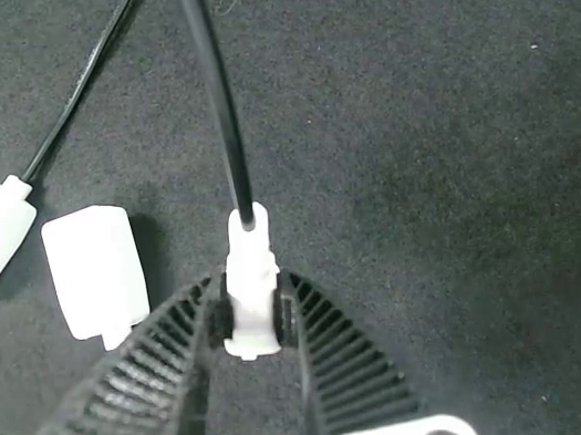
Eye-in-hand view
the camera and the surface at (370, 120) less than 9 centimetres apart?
no

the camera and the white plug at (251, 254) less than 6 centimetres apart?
no

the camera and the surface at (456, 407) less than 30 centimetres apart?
yes

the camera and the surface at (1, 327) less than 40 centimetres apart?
yes

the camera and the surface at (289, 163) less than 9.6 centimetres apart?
no

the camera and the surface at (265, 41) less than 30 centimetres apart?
yes

